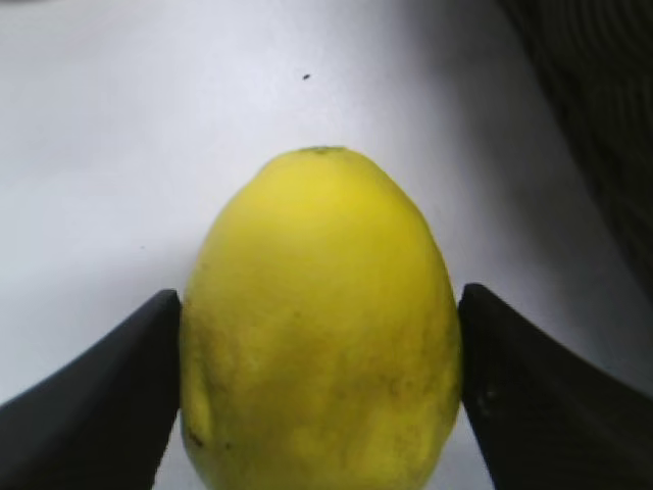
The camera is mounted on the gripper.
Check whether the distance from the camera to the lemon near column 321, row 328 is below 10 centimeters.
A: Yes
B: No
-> A: Yes
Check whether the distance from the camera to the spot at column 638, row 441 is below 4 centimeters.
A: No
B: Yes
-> A: No
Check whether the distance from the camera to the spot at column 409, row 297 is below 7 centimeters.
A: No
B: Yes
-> A: No
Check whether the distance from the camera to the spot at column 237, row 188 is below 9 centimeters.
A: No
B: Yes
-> A: No
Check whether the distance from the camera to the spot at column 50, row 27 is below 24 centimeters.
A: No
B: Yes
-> B: Yes
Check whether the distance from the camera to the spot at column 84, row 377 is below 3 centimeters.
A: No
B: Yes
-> A: No
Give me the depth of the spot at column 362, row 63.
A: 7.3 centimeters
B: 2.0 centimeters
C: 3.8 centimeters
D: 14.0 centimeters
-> D: 14.0 centimeters
